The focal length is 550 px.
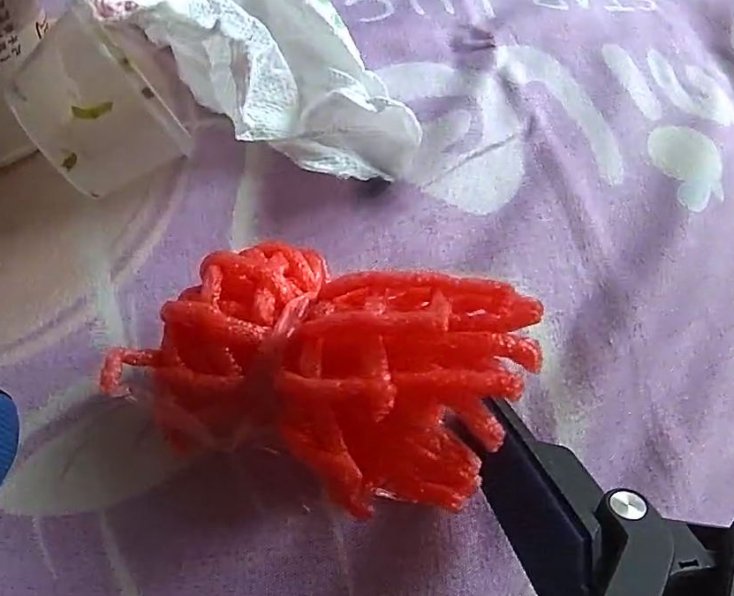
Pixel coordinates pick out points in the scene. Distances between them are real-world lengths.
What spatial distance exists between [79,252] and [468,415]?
110mm

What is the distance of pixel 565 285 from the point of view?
0.141 meters

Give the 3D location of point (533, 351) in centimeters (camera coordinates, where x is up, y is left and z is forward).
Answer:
(-0.9, -2.8, 8.8)

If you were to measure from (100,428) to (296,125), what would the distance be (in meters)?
0.093

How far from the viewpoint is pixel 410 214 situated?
14.7 centimetres

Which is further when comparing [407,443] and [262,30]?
[262,30]

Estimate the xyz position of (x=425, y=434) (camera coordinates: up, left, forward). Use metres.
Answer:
(-0.022, -0.010, 0.085)

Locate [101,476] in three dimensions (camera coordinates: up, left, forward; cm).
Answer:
(-4.2, 5.8, 10.8)

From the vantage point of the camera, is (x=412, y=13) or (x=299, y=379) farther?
(x=412, y=13)

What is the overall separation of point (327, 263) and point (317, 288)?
3.7 cm

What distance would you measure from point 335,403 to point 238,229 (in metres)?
0.074

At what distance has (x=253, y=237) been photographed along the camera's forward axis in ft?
0.458

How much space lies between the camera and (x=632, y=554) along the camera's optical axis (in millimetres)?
67

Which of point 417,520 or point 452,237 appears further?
point 452,237

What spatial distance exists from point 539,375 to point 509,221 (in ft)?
0.146

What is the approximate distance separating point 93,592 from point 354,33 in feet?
0.628

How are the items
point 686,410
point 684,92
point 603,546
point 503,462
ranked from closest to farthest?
1. point 603,546
2. point 503,462
3. point 686,410
4. point 684,92

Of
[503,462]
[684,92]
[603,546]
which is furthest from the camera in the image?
[684,92]

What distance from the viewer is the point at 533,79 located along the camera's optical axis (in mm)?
178

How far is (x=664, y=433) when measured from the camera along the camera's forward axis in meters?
0.124

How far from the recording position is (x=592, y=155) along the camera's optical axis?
0.163m

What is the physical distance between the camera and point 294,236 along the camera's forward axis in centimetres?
14.1

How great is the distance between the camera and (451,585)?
0.106 m
